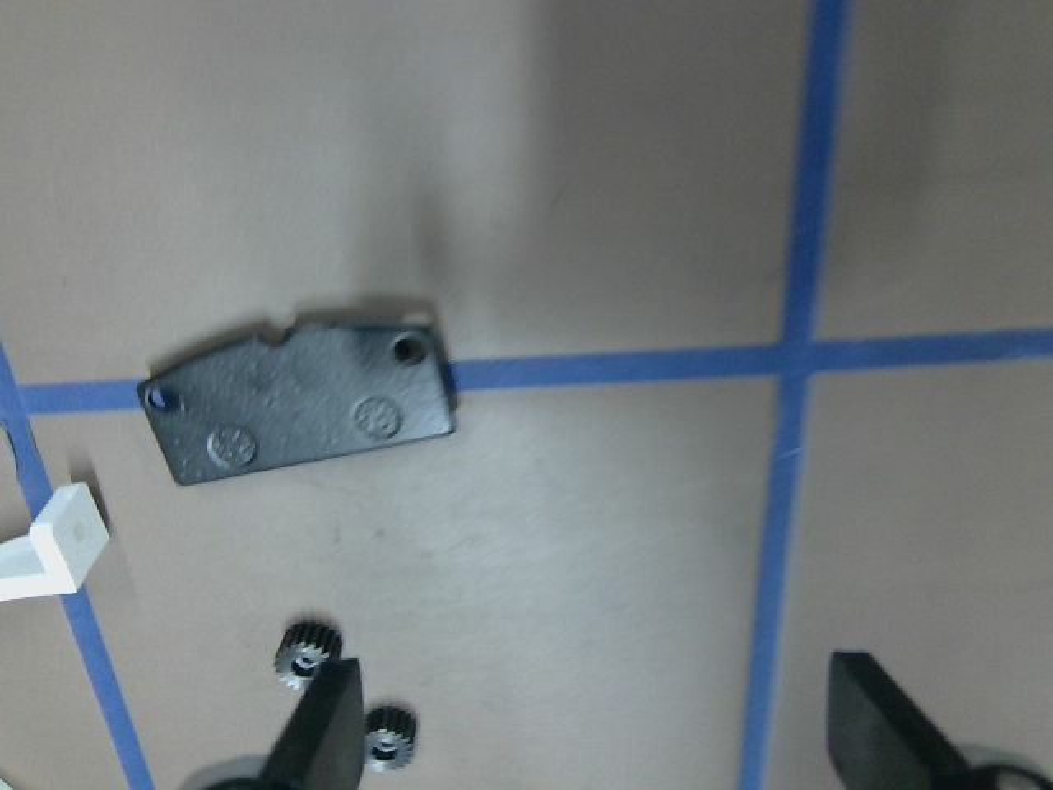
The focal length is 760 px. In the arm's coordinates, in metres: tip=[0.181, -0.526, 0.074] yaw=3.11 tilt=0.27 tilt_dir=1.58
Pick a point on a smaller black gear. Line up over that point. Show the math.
Smaller black gear: at (313, 642)
Spot straight below the gripper: (567, 474)
Gap right in the image ≈ -0.086 m
Gap up in the image ≈ -0.058 m
Image right, in the arm's axes = (cos(yaw), sin(yaw)) = (cos(3.11), sin(3.11)) = (-1.000, 0.032)
Image up, in the arm's axes = (-sin(yaw), cos(yaw)) = (-0.032, -1.000)
Move = gap right × image right + gap up × image up = -0.086 × (-1.000, 0.032) + (-0.058) × (-0.032, -1.000) = (0.088, 0.055) m
New position = tip + move = (0.181, -0.526) + (0.088, 0.055) = (0.269, -0.471) m
Distance to move = √(0.088² + 0.055²) = 0.104 m
Lined up before the move (within 0.02 m)? 0.104 ≥ 0.02, so no
